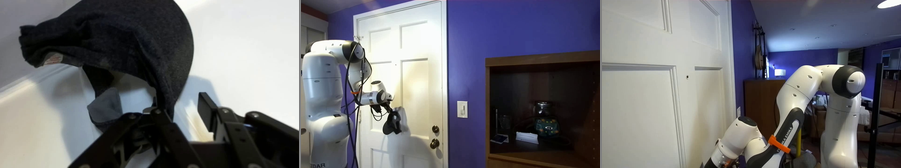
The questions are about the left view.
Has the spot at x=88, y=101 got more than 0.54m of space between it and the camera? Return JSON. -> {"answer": false}
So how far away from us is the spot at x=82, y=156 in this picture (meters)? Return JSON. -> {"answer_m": 0.084}
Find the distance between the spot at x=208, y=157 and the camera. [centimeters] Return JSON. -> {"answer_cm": 8.5}
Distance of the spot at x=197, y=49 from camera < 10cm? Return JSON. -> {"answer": false}
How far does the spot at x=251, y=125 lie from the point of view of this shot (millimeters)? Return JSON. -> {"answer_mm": 116}
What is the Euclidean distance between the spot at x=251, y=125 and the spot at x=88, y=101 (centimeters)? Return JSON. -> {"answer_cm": 21.2}
